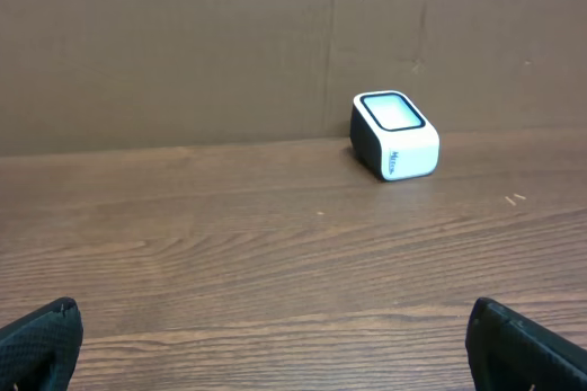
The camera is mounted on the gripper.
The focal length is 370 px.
Q: Estimate the straight-line distance from the gripper tips to the white barcode scanner. (in m)
A: about 0.433 m
